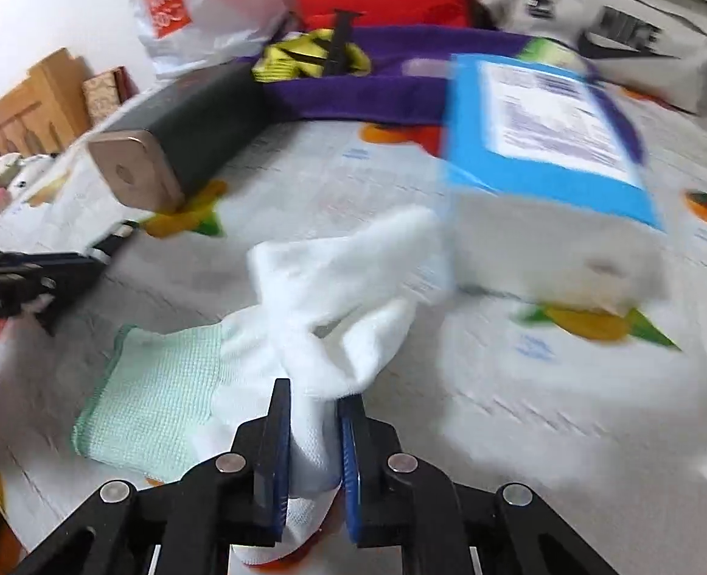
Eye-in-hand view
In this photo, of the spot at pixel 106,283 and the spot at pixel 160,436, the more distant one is the spot at pixel 106,283.
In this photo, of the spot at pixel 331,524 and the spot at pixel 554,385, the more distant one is the spot at pixel 554,385.
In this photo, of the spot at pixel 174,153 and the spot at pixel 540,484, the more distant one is the spot at pixel 174,153.
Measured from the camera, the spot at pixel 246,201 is 22 cm away.
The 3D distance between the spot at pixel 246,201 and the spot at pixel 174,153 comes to 6 cm.
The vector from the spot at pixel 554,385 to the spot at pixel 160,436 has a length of 15 cm.
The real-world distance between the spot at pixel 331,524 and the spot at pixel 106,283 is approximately 19 cm.
